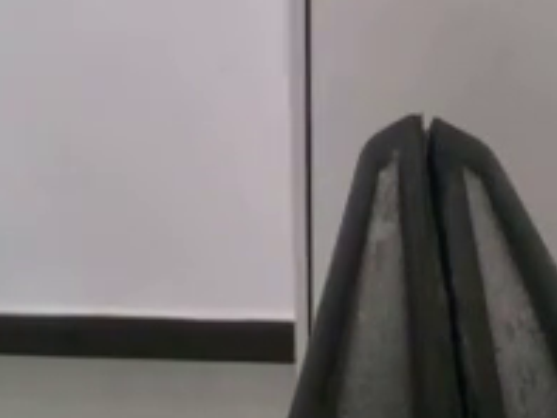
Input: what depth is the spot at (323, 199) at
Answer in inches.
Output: 25.4 inches
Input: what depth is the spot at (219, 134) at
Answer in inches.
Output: 40.5 inches
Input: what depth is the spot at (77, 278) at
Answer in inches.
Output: 47.1 inches
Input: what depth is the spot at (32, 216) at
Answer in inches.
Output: 44.4 inches
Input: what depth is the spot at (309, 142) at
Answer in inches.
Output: 24.9 inches
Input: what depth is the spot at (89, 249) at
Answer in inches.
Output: 45.7 inches
